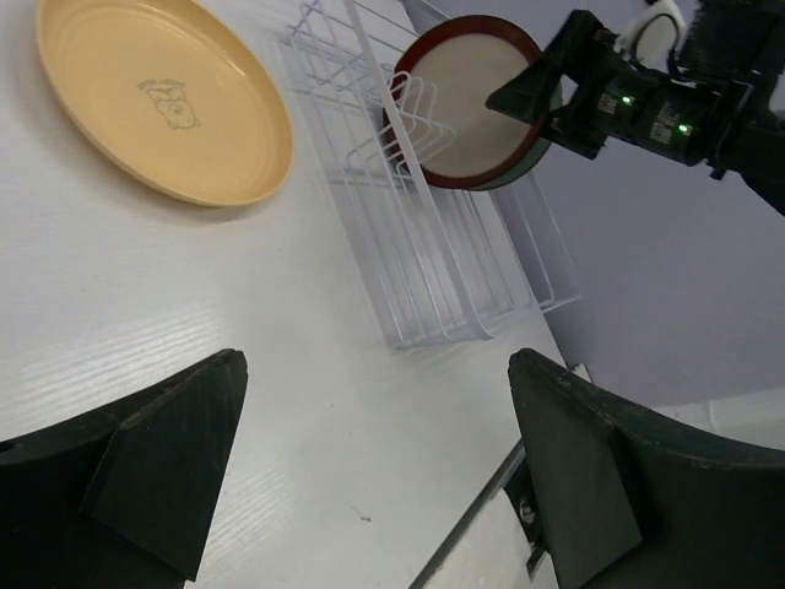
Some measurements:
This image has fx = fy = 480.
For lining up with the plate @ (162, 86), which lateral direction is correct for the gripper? left
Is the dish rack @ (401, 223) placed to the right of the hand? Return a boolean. True
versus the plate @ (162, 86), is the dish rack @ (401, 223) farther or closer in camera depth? farther
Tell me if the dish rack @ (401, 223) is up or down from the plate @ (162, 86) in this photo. down
